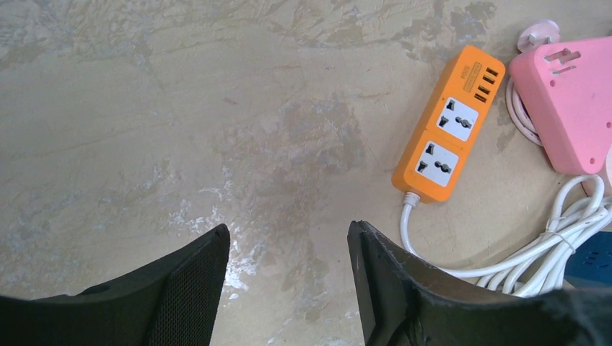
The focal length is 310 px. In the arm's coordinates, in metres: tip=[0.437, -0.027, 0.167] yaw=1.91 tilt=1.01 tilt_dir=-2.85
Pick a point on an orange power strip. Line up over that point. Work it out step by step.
Orange power strip: at (434, 156)
Where the gripper would land: (288, 227)
Error right in the picture ≈ 0.135 m
Error up in the picture ≈ 0.066 m
Picture right, in the arm's axes = (cos(yaw), sin(yaw)) = (cos(1.91), sin(1.91)) = (-0.333, 0.943)
Picture up, in the arm's axes = (-sin(yaw), cos(yaw)) = (-0.943, -0.333)
Move = error right × picture right + error up × picture up = 0.135 × (-0.333, 0.943) + 0.066 × (-0.943, -0.333) = (-0.107, 0.105) m
Target = tip + move = (0.437, -0.027) + (-0.107, 0.105) = (0.330, 0.078) m
Length of the move = √((-0.107)² + 0.105²) = 0.150 m
Already lined up (within 0.02 m)? 0.150 ≥ 0.02, so no
